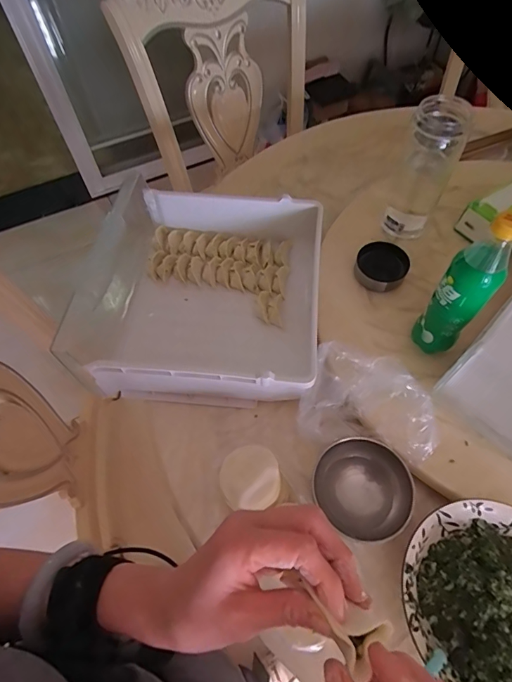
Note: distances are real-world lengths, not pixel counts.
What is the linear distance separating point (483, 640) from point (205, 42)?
122.7cm

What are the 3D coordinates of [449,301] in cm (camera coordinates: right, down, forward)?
(24.2, -4.9, 49.6)

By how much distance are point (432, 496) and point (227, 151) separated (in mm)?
1070

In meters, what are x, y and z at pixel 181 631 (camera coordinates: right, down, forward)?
(-0.042, 0.166, 0.226)

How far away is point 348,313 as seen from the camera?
0.665 metres

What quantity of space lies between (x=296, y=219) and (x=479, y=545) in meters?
0.548

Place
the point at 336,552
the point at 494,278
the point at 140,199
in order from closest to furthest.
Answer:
the point at 336,552 < the point at 494,278 < the point at 140,199

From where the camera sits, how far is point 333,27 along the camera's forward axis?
169.0 centimetres

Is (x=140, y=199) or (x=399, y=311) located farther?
(x=140, y=199)

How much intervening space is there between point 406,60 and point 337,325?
1.812 meters

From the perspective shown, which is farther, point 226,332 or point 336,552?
point 226,332

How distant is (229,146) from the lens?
3.852 feet

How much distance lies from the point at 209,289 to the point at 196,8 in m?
0.695

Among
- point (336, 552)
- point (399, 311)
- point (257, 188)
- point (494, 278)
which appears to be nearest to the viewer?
point (336, 552)

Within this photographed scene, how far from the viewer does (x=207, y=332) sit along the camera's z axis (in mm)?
670

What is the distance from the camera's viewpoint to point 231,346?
0.648m

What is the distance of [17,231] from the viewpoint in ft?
7.178

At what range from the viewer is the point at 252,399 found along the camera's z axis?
596 mm

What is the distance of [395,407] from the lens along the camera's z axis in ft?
1.714

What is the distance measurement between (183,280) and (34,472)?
0.408 meters

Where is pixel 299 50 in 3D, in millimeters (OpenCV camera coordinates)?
(110, -739, 1004)

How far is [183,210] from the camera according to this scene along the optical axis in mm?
739

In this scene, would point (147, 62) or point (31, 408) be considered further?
point (147, 62)
